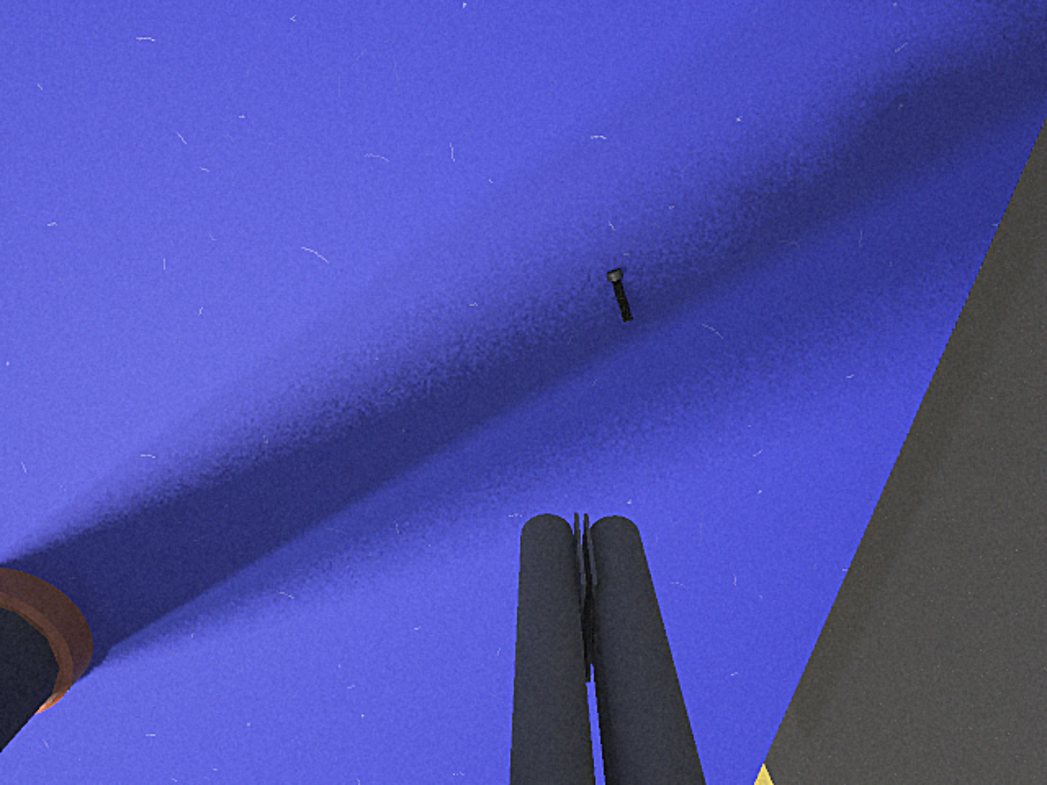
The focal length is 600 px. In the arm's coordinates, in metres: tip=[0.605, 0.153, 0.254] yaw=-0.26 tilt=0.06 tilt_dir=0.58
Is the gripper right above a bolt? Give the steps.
Bolt: at (620, 293)
Spot straight below the gripper: (538, 339)
Error right in the image ~ 0.038 m
Error up in the image ~ 0.025 m
Image right, in the arm's axes = (cos(yaw), sin(yaw)) = (cos(-0.26), sin(-0.26)) = (0.966, -0.257)
Image up, in the arm's axes = (-sin(yaw), cos(yaw)) = (0.257, 0.966)
Move = error right * image right + error up * image up = 0.038 * (0.966, -0.257) + 0.025 * (0.257, 0.966) = (0.043, 0.014) m
Goal = tip + move = (0.605, 0.153) + (0.043, 0.014) = (0.648, 0.167) m
Distance to move = sqrt(0.043**2 + 0.014**2) = 0.045 m
Lined up (within 0.02 m)? 0.045 >= 0.02, so no
